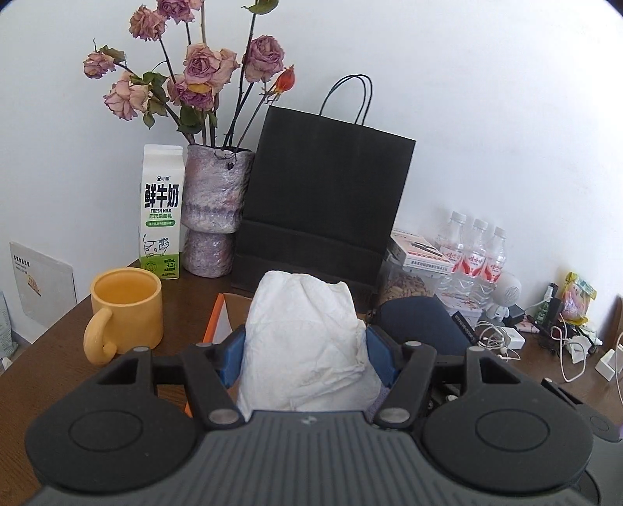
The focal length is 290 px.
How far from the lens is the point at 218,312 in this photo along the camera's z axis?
0.324 m

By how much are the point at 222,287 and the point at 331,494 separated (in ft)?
1.668

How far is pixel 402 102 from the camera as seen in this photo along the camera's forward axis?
50.7cm

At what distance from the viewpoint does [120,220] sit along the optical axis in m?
0.614

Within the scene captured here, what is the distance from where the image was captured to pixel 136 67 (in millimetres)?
479

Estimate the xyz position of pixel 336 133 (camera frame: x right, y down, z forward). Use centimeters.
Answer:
(4.4, -20.9, 44.8)

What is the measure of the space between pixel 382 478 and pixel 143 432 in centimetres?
4.9

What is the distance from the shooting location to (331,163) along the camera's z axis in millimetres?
460

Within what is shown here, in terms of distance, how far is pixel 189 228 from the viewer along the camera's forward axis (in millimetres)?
489

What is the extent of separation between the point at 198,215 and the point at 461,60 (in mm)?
637

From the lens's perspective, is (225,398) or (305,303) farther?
(305,303)

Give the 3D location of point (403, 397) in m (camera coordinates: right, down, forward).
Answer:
(0.024, 0.036, 0.067)

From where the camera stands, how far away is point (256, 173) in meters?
0.467

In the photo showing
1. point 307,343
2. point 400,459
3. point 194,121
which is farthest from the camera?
point 194,121

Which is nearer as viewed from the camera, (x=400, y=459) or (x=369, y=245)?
(x=400, y=459)

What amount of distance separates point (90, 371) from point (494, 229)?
0.786 metres

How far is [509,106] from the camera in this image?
1.588 feet

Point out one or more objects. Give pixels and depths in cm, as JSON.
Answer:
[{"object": "yellow mug", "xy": [127, 311], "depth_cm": 27.6}, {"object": "white tissue pack", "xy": [304, 343], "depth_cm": 13.0}, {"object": "milk carton", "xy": [161, 212], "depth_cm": 43.5}, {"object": "black paper bag", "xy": [323, 195], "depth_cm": 47.6}]
